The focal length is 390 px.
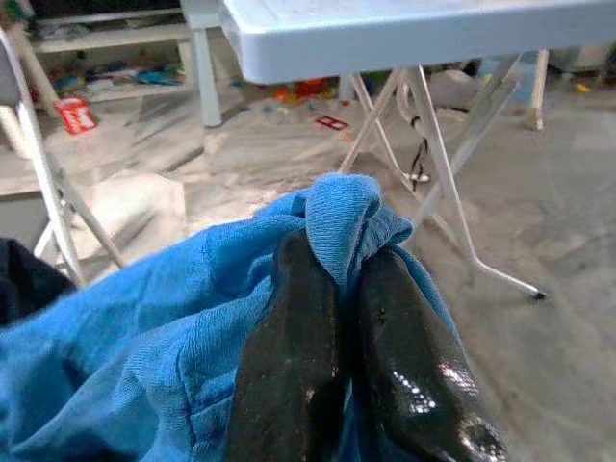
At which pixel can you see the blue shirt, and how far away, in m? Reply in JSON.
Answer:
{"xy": [192, 319], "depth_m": 0.097}

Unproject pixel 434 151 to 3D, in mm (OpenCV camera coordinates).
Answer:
(219, -141, 687)

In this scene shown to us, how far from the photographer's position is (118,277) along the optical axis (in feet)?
0.393

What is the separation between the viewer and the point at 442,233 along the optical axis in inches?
45.34

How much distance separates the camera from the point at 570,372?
33.07 inches

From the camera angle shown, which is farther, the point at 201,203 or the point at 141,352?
the point at 201,203

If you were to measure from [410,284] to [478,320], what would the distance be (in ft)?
3.176

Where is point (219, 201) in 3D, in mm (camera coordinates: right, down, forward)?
(-305, -98, 1299)

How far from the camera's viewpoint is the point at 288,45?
0.316 metres

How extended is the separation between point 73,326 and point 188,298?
46 mm

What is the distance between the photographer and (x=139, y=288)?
0.114 m

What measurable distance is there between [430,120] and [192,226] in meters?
0.831

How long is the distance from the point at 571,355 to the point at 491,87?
2.046 ft

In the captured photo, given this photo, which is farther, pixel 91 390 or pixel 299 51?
pixel 299 51

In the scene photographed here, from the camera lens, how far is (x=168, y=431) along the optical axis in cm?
8.7

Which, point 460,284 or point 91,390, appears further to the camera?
point 460,284

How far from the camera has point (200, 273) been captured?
104 mm

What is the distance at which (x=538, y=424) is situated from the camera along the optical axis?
0.772 metres
